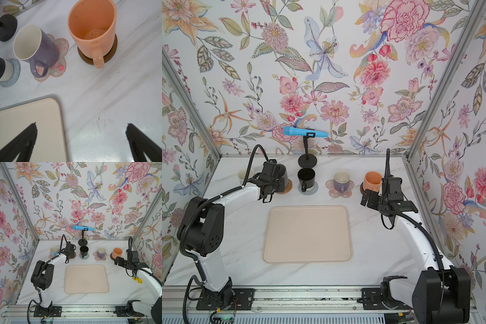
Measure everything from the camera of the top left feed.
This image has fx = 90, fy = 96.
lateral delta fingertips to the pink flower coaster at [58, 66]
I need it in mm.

Measured sideways from the fingers, the position of the pink flower coaster at [58, 66] is 66 mm to the left.

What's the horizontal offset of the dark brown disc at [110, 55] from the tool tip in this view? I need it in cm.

To be in line with the dark brown disc at [110, 55], the fingertips should slide 7.9 cm to the right.

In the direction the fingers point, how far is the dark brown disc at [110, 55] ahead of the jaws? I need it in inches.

The forward distance from the fingertips along the gripper's axis to the dark brown disc at [110, 55] is 6.7 in.

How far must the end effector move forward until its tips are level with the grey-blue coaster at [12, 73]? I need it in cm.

For the fingertips to be even with the grey-blue coaster at [12, 73], the arm must advance 24.0 cm.

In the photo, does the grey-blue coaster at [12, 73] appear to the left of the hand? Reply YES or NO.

YES

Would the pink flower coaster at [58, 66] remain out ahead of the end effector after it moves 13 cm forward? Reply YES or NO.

YES

